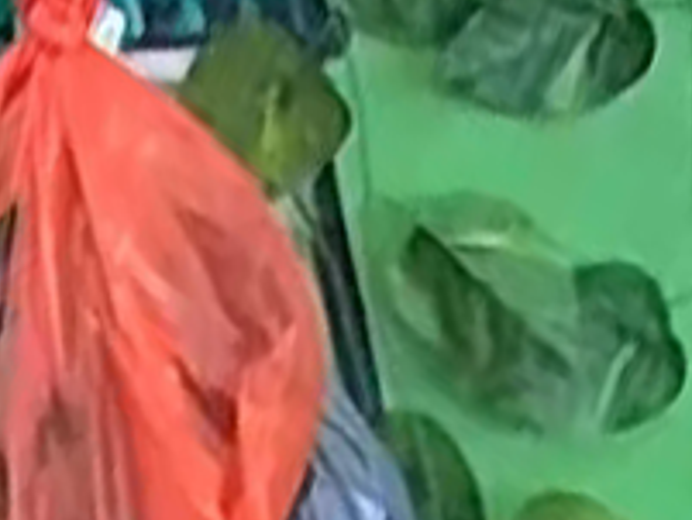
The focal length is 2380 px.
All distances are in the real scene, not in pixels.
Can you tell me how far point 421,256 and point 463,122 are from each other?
5.9cm

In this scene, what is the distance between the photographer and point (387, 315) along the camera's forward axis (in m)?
0.97

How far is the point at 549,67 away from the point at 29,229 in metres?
0.22

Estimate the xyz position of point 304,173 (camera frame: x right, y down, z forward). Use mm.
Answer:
(-17, -35, 974)

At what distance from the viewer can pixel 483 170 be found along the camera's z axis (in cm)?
94.5

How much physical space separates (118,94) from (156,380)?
0.407ft

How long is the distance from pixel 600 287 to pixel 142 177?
0.668ft

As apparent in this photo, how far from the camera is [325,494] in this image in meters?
0.90

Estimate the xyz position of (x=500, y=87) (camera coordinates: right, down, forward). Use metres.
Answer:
(0.061, -0.068, 0.955)

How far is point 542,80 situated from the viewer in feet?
3.11

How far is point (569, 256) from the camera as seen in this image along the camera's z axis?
0.94 m

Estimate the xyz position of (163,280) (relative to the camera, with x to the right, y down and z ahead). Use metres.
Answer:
(-0.062, 0.007, 0.814)

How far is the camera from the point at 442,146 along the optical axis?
37.21 inches

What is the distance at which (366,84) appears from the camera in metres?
0.95

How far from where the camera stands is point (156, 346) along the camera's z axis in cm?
80.1

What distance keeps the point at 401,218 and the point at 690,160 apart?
11.5cm

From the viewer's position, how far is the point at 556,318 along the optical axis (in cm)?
94.1

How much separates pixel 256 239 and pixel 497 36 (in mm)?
159
